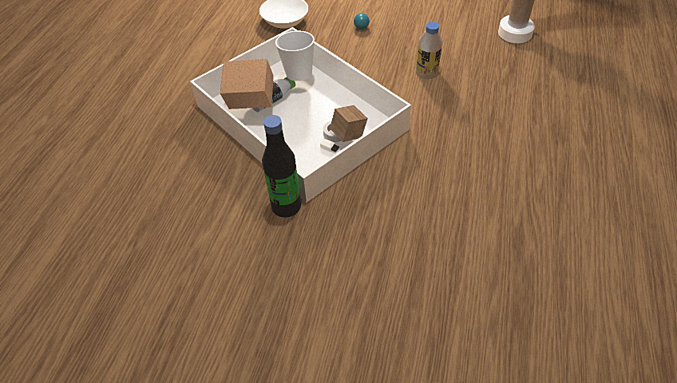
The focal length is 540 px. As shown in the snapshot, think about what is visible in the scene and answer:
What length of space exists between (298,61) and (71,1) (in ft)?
2.72

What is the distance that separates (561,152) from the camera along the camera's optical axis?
3.776 feet

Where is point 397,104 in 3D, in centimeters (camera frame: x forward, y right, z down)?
(117.2, 13.0, -19.1)

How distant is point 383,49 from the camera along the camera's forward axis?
1395 millimetres

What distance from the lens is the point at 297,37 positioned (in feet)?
4.11

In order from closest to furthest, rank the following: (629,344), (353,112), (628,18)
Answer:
(629,344) < (353,112) < (628,18)

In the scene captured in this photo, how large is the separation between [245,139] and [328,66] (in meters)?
0.30

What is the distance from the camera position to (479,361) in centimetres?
86.6

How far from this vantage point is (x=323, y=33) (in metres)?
1.45

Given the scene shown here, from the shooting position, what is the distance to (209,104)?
119.9 cm

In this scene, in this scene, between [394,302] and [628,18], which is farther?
[628,18]

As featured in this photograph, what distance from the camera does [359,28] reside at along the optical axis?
56.52 inches

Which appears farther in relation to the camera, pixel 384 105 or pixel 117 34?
pixel 117 34

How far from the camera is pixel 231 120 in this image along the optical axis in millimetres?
1153

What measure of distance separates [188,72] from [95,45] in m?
0.29

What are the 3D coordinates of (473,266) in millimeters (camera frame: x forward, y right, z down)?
(978, 245, 136)

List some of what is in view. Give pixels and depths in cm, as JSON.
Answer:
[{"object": "bottle", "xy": [429, 52], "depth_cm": 125.3}, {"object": "bowl", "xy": [283, 12], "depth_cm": 150.3}, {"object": "cube", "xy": [348, 123], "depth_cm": 110.6}, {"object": "cup", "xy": [296, 59], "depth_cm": 120.3}]

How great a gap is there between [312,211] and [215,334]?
0.987 feet
